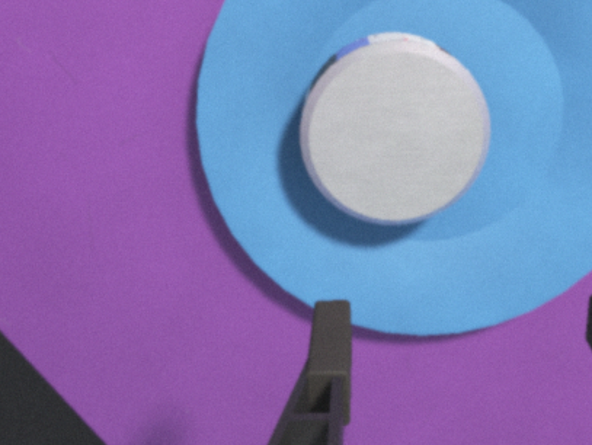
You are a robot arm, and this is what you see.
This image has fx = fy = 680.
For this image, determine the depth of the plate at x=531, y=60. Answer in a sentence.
The z-distance from the camera to the plate at x=531, y=60 is 31.1 cm.
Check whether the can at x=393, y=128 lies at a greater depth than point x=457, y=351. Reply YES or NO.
NO
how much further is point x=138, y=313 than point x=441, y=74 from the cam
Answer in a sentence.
The depth gap between point x=441, y=74 and the farther point x=138, y=313 is 9.7 cm.
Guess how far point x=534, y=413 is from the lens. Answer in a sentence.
The camera's distance to point x=534, y=413 comes out to 39.4 cm.
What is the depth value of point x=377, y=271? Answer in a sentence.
In camera coordinates, point x=377, y=271 has a depth of 35.1 cm.
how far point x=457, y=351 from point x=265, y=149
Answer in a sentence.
Between point x=457, y=351 and point x=265, y=149, the distance is 15.9 cm.
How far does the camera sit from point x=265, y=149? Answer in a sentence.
The camera's distance to point x=265, y=149 comes out to 32.8 cm.
